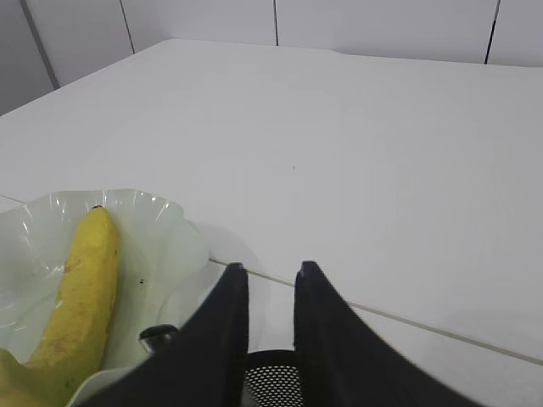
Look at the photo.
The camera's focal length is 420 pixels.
Tell me whether the banana at pixel (81, 297) is left or right of the end effector.

For the banana at pixel (81, 297), it's left.

Please report the distance between the lens and the banana at pixel (81, 297).

The depth is 0.298 meters.

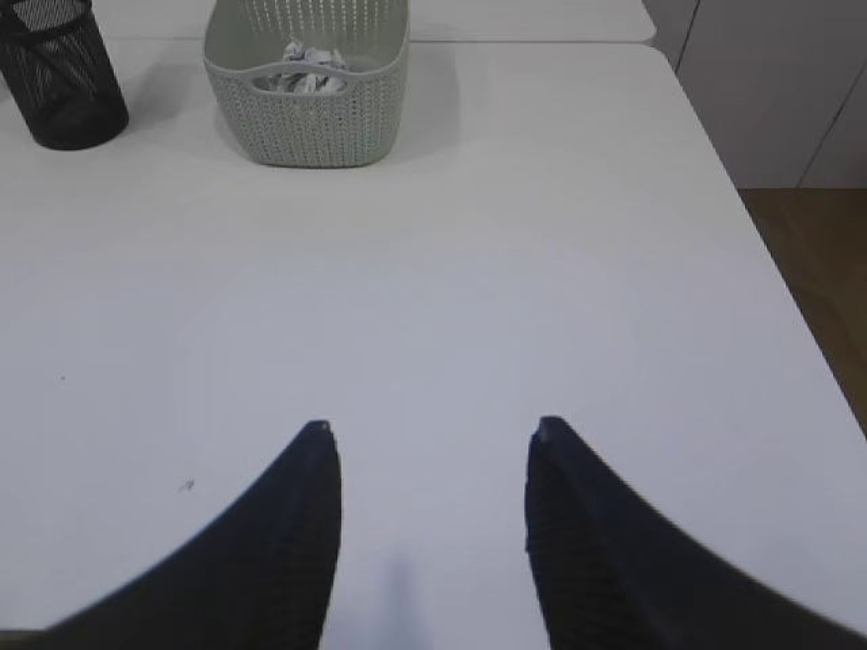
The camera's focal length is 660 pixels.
Tell me whether the basket at pixel (355, 100) is left or right of the end effector.

For the basket at pixel (355, 100), it's left.

Please report the distance between the lens and the basket at pixel (355, 100).

The depth is 0.489 meters.

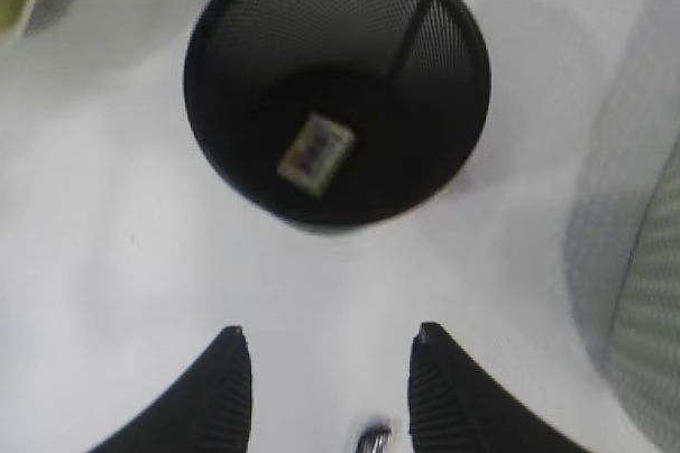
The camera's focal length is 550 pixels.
Please report the distance between the lens and the eraser at pixel (316, 150).

The depth is 0.240 meters.

